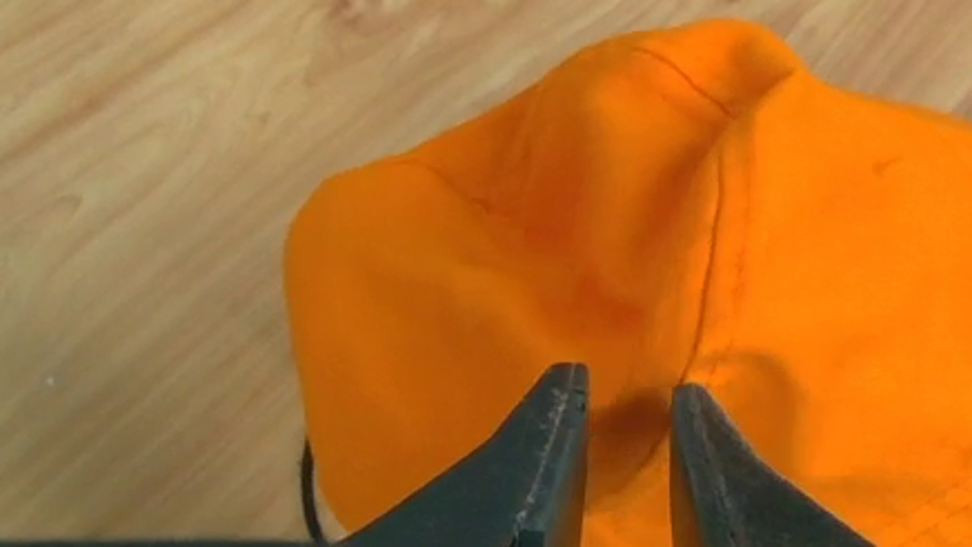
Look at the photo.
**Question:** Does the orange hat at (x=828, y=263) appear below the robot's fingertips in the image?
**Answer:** no

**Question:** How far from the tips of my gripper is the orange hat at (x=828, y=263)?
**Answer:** 50mm

